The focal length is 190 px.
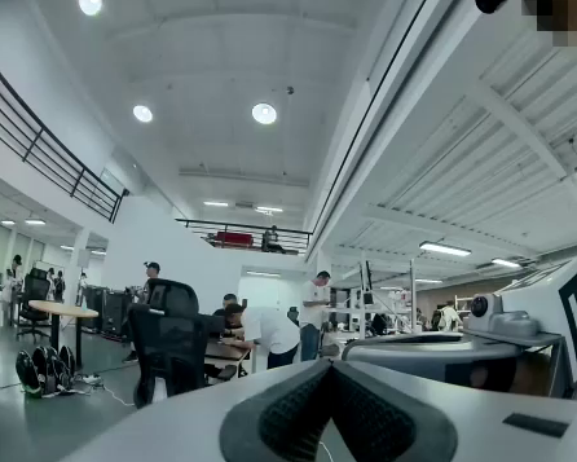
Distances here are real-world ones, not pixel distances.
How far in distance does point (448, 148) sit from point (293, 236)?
19.342 feet

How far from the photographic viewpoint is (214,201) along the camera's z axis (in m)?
8.93

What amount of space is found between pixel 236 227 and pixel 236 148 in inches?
104.73

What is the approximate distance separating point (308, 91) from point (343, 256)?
13.170 ft

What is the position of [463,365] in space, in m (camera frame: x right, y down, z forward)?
(0.086, 0.066, 0.058)

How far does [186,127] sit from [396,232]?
6.43 metres

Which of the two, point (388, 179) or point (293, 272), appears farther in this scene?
point (293, 272)

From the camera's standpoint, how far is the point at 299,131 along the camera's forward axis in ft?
17.48

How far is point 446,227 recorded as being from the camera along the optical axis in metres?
2.69

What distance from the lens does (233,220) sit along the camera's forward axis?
8.91m

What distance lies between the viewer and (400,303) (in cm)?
170.7

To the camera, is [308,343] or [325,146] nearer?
[308,343]

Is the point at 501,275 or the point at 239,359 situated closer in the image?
the point at 239,359

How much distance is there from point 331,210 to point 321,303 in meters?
1.52

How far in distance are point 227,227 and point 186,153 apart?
2949 millimetres

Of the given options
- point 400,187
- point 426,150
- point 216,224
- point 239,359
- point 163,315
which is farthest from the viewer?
point 216,224

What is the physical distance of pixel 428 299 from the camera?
4.99m

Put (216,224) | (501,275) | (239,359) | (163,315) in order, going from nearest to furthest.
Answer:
1. (163,315)
2. (239,359)
3. (501,275)
4. (216,224)

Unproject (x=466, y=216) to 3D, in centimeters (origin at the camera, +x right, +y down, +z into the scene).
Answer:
(282.9, -35.4, 239.9)

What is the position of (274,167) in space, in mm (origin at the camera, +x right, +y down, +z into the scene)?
(-498, -2196, 6875)

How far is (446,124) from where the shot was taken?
4.272 ft

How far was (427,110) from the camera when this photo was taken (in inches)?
41.47

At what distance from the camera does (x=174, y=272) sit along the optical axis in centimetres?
457.9
